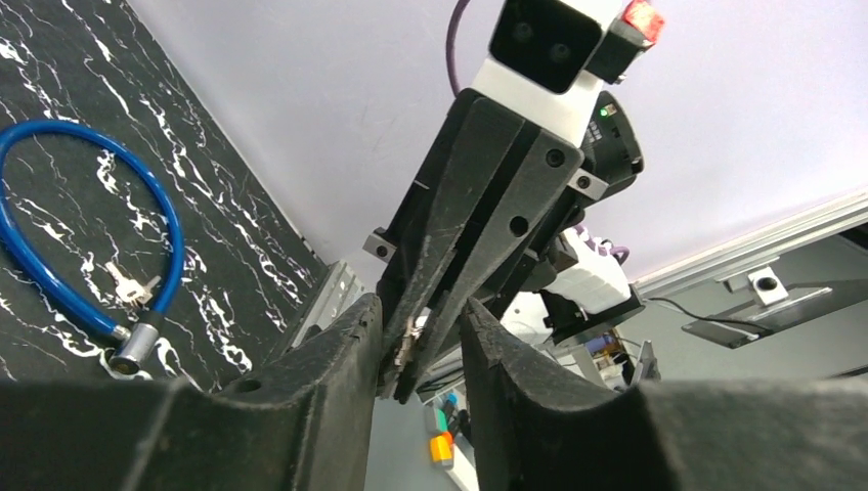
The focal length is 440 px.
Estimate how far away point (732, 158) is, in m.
0.68
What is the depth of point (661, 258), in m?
0.77
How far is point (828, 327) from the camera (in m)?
2.78
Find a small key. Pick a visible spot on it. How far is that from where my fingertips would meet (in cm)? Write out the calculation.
Where the fingertips would meet: at (418, 302), depth ≈ 14.9 cm
Small key: at (128, 288), depth ≈ 41.9 cm
Ahead = object depth - fingertip depth = 41.9 - 14.9 = 27.0 cm
Right of the fingertips ≈ -28.2 cm
Down from the fingertips ≈ 2.0 cm
Distance = √(ahead² + right² + down²) = √(27.0² + (-28.2)² + 2.0²) = 39.1 cm
